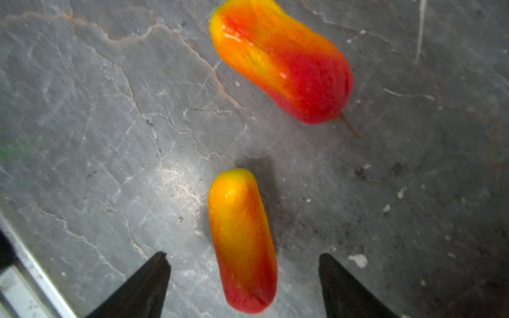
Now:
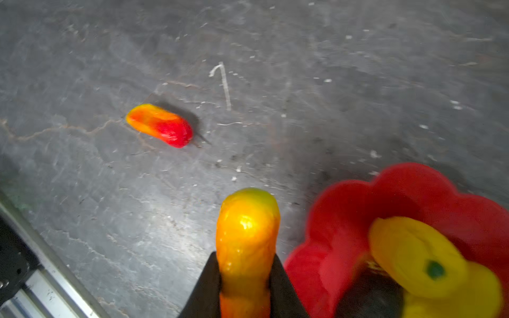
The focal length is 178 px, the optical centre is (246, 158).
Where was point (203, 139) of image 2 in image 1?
[342, 114]
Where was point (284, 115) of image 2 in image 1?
out of view
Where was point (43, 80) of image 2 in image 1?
out of view
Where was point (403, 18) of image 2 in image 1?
out of view
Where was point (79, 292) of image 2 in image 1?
[80, 317]
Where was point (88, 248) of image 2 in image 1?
[99, 257]
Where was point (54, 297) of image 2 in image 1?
[39, 314]
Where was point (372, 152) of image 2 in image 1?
out of view
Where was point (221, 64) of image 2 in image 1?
out of view
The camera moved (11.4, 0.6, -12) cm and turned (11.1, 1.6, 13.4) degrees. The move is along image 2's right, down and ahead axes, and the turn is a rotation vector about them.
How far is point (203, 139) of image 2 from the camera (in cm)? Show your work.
Match in image 1: (342, 114)
Lens distortion: small
Corrected for the turn = (342, 114) rotated by (-11.1, -1.6, -13.4) degrees = (324, 130)
Parallax in x = 324 - 203 = 121 px
Pixels from centre = 324 - 246 = 78 px
Depth = (focal length * move right - pixels from centre * move ahead) / parallax = (178 * 11.4 - 78 * (-12)) / 121 = (2029.2 - (-936)) / 121 = 2965.2 / 121 = 24.5 cm
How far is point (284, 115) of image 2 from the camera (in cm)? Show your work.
Match in image 1: out of view, so can't triangulate
Estimated depth ~ 24.3 cm
